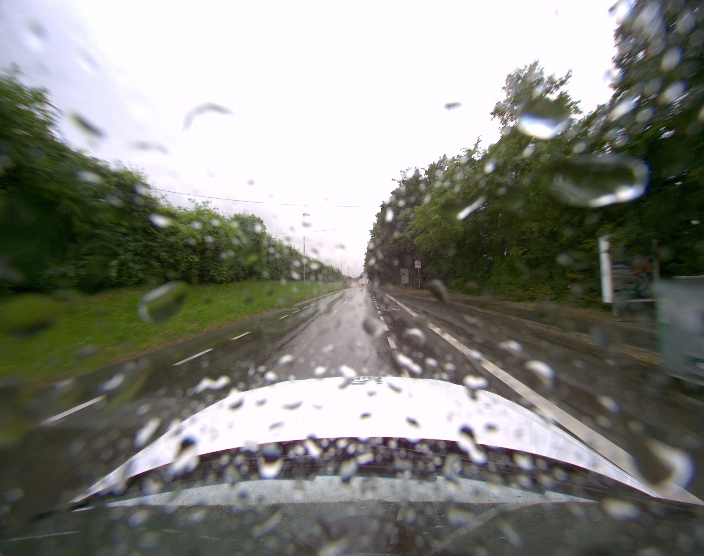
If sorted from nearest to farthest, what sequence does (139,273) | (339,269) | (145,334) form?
(145,334) < (139,273) < (339,269)

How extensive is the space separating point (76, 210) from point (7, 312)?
2.70 m

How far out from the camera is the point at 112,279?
792cm

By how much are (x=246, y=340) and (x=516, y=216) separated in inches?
630

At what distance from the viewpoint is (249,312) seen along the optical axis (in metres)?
11.4

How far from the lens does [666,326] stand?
124 inches

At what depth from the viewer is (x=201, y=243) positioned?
11.5 m

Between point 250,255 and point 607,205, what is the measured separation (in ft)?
56.2

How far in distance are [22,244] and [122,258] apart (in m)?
2.35

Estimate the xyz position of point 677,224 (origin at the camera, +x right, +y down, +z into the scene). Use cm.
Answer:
(904, -146, 715)

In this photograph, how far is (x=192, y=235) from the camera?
10919mm

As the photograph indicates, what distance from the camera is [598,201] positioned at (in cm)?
802

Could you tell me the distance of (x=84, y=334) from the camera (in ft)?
18.9

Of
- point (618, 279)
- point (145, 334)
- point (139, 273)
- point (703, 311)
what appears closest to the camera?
point (703, 311)

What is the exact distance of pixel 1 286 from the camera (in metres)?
5.67

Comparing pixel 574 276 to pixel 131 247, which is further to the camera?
pixel 574 276

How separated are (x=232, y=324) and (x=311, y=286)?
63.1 feet

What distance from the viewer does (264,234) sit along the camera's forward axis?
1749cm

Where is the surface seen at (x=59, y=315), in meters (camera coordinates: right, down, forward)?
(-6.46, 0.83, 5.97)

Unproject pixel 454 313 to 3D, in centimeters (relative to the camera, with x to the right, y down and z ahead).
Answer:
(424, 145, 1088)

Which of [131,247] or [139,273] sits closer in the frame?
[131,247]

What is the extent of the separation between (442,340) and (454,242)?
36.4 ft

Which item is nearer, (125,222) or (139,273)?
(125,222)
